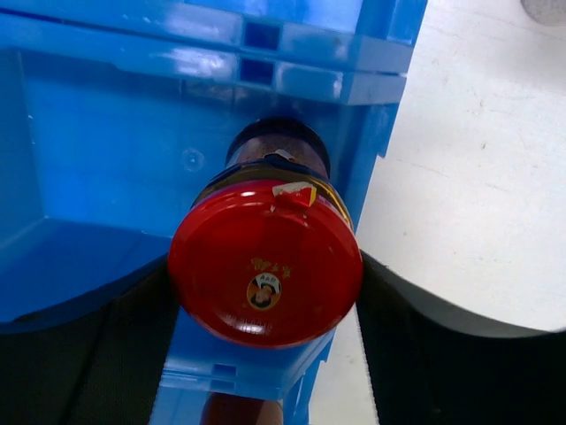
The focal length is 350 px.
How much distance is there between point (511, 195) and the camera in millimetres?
247

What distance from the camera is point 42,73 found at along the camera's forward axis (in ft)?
0.71

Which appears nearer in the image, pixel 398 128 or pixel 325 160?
pixel 325 160

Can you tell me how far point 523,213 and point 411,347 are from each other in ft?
0.75

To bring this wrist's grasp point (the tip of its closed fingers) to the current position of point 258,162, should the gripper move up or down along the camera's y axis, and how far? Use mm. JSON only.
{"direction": "up", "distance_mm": 36}

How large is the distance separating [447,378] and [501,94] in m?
0.22

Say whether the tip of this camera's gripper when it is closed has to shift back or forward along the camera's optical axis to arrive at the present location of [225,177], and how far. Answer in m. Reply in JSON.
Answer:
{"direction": "back", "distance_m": 0.031}

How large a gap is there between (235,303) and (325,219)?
0.04 m

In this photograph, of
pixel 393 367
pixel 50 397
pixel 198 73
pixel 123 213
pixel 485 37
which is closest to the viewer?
pixel 50 397

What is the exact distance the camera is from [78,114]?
9.00 inches

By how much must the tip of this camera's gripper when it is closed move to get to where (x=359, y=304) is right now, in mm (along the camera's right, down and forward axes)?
(36, 18, -13)

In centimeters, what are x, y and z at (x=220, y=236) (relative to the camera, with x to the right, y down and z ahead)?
(-2.0, 0.6, 10.8)

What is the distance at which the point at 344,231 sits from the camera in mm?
109

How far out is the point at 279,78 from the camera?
0.379 ft

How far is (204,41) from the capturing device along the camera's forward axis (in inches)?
4.37

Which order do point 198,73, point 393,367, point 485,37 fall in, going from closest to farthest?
1. point 393,367
2. point 198,73
3. point 485,37

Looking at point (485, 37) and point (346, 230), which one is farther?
point (485, 37)

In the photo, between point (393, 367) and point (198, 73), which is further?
point (198, 73)

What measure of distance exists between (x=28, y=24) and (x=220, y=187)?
0.264ft

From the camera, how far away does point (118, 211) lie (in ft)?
0.85

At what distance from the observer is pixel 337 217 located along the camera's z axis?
0.353 feet

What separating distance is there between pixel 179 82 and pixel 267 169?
13.9 cm

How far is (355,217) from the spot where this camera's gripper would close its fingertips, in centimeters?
7.3

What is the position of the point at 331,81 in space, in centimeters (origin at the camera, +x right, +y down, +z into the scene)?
(1.6, -4.5, 11.6)

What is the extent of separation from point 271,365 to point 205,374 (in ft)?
0.11

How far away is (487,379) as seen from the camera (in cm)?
5.4

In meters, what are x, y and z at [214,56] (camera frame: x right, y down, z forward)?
(-0.023, -0.053, 0.113)
